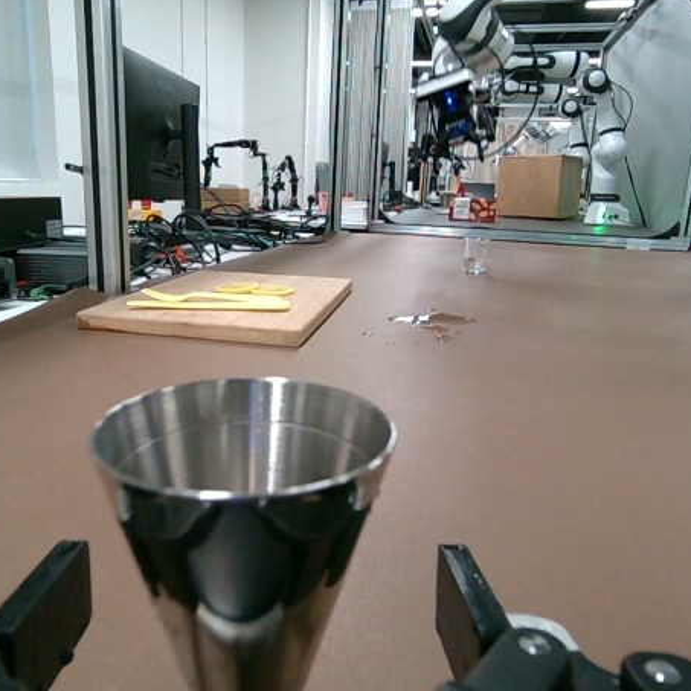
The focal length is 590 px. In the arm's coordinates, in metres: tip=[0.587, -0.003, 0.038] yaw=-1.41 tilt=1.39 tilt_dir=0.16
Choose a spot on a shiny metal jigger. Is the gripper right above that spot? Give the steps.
Shiny metal jigger: at (243, 479)
Going straight down, the gripper lands at: (265, 554)
Gap right in the picture ≈ -0.006 m
Gap up in the picture ≈ 0.005 m
Picture right, in the arm's axes = (cos(yaw), sin(yaw)) = (cos(-1.41), sin(-1.41)) = (0.160, -0.987)
Picture up, in the arm's axes = (-sin(yaw), cos(yaw)) = (0.987, 0.160)
Move = gap right × picture right + gap up × picture up = -0.006 × (0.160, -0.987) + 0.005 × (0.987, 0.160) = (0.004, 0.007) m
New position = tip + move = (0.587, -0.003) + (0.004, 0.007) = (0.591, 0.004) m
Length of the move = √(0.004² + 0.007²) = 0.008 m
Lined up (within 0.02 m)? 0.008 < 0.02, so yes
